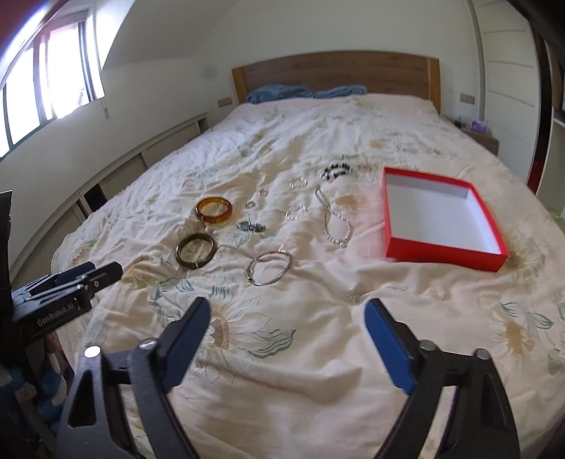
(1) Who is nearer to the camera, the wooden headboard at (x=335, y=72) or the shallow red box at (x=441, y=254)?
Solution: shallow red box
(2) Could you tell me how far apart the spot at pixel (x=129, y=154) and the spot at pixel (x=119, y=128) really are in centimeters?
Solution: 23
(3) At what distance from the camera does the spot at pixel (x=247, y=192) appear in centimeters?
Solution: 48
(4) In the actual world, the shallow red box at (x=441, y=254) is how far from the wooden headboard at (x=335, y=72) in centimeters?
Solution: 184
